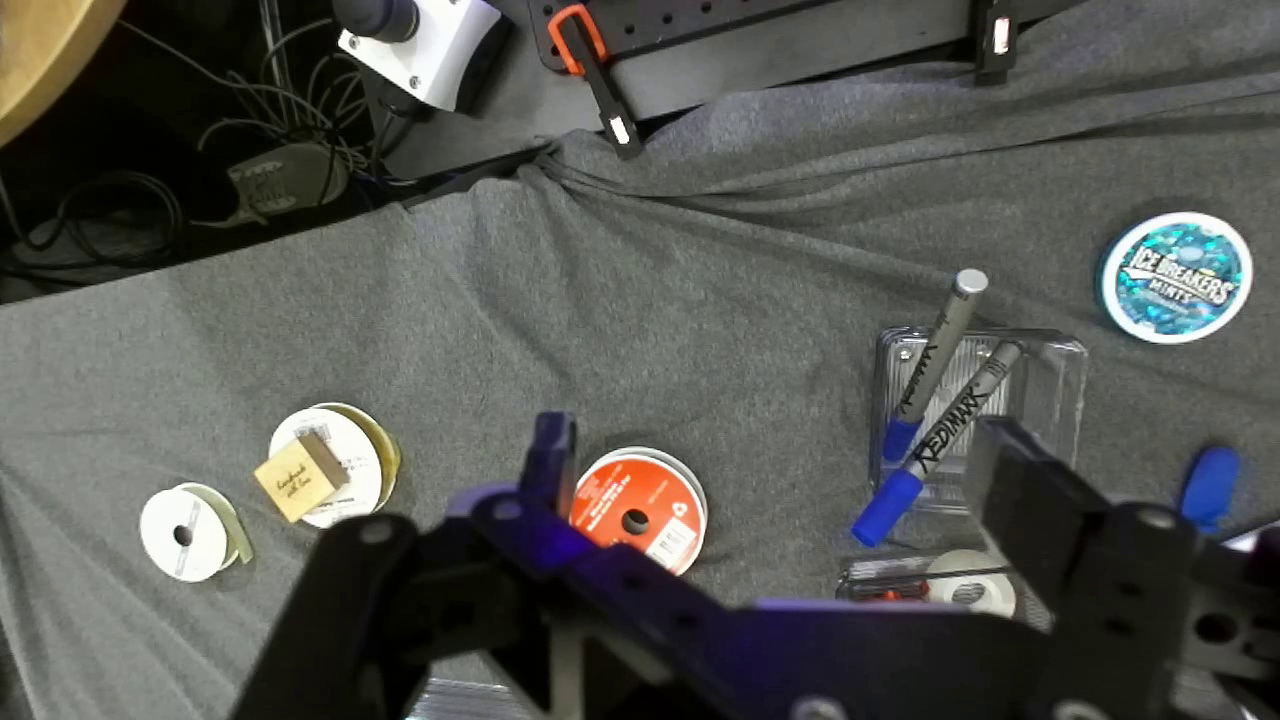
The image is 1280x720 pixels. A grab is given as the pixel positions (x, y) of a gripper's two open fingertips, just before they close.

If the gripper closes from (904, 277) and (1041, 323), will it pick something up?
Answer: No

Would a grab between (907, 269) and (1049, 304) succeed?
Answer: No

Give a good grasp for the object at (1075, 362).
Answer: [[861, 378], [986, 414]]

